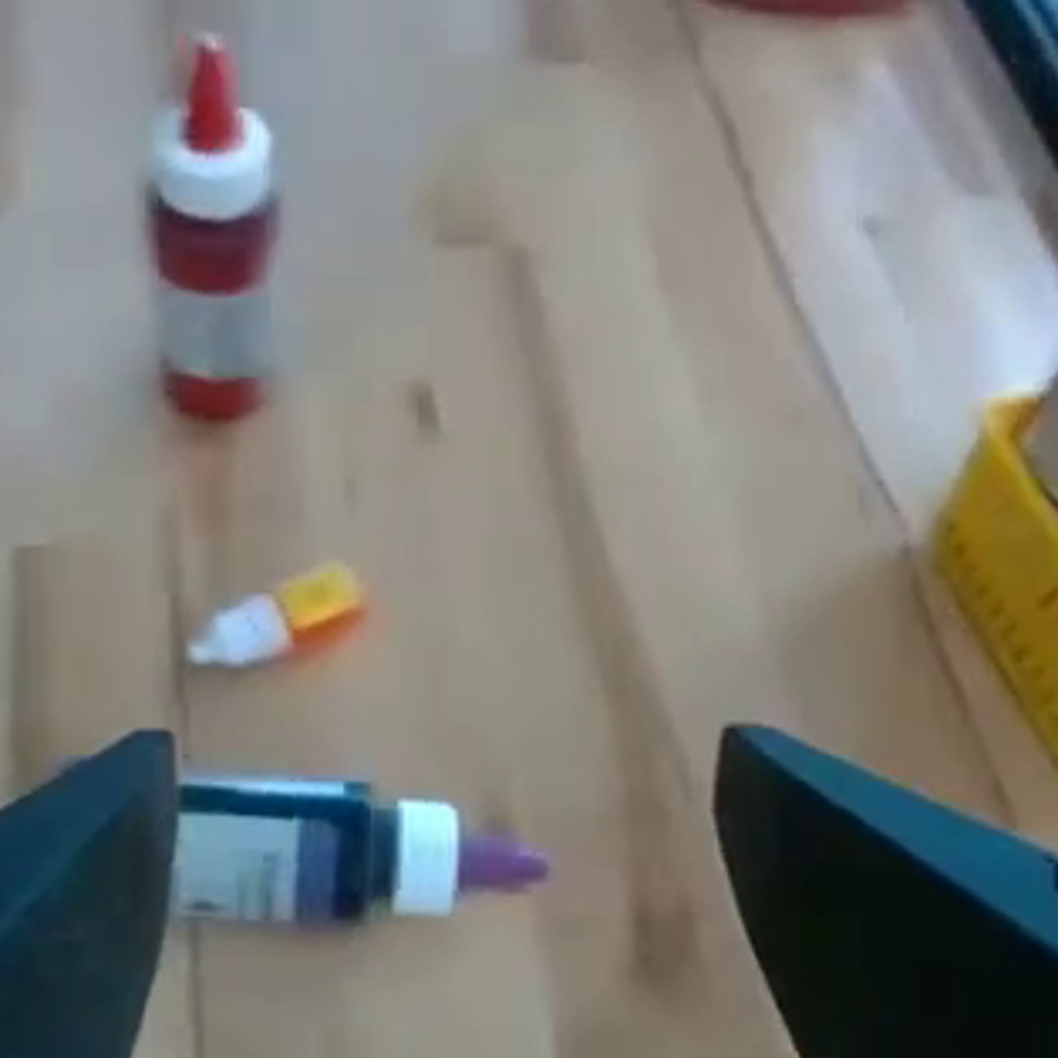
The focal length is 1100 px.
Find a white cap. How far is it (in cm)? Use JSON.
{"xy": [429, 827], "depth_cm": 26.1}
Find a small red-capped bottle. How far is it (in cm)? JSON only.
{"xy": [213, 187], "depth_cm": 26.3}
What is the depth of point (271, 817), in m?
0.254
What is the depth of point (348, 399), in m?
0.351
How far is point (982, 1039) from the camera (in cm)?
6.9
